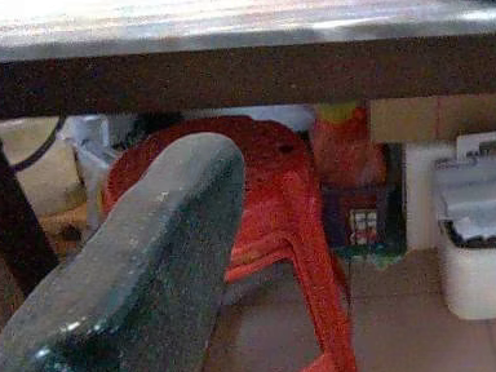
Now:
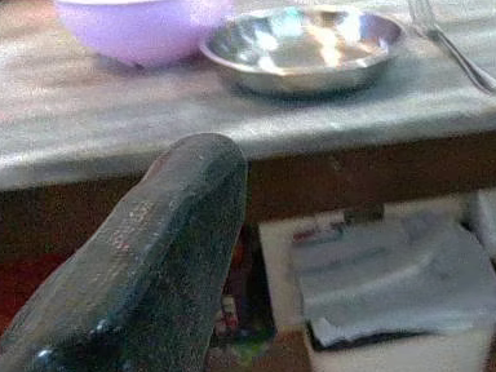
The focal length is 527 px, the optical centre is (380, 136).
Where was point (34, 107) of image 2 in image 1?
[329, 2]
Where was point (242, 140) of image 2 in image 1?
[477, 19]
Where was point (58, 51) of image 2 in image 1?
out of view
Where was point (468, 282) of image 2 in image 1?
out of view
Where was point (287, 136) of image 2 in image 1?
out of view
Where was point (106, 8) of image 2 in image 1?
out of view
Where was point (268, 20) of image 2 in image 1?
out of view
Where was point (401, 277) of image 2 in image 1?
out of view
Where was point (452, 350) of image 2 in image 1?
out of view
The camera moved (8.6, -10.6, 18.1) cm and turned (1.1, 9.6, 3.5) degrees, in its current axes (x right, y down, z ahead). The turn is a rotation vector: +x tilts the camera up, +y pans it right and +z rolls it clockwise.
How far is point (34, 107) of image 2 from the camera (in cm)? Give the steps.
In image 1: (329, 2)
Lens distortion: small
Without the rotation = (329, 2) rotated by (-1.1, -9.6, -3.5) degrees = (230, 15)
Disparity in x = 230 − 34 = 196 px
Pixels from centre = 230 − 380 = -150 px
Depth = (focal length × move right − pixels from centre × move ahead) ÷ disparity = (527 × 8.6 − (-150) × 18.1) ÷ 196 = (4532.2 − (-2715)) ÷ 196 = 7247.2 ÷ 196 = 37.0 cm
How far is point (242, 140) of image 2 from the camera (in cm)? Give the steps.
In image 1: (477, 19)
Lens distortion: small
Without the rotation = (477, 19) rotated by (-1.1, -9.6, -3.5) degrees = (381, 28)
Disparity in x = 381 − 242 = 139 px
Pixels from centre = 381 − 380 = 1 px
Depth = (focal length × move right − pixels from centre × move ahead) ÷ disparity = (527 × 8.6 − 1 × 18.1) ÷ 139 = (4532.2 − 18.1) ÷ 139 = 4514.1 ÷ 139 = 32.5 cm
